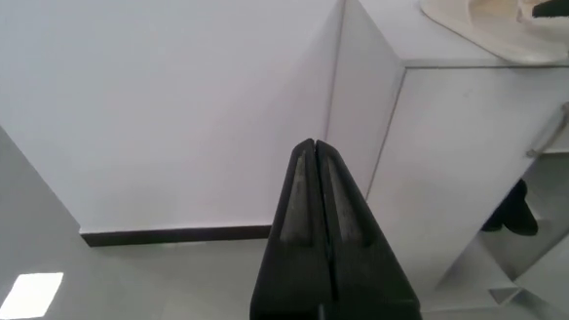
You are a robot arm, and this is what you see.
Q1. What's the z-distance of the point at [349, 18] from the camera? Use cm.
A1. 48

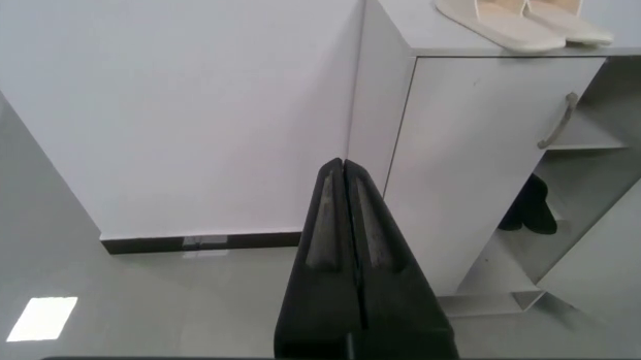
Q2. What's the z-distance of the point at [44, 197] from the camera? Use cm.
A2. 106

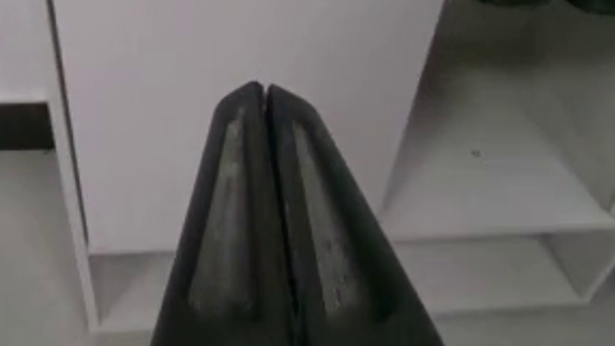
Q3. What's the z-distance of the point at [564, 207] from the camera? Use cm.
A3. 63

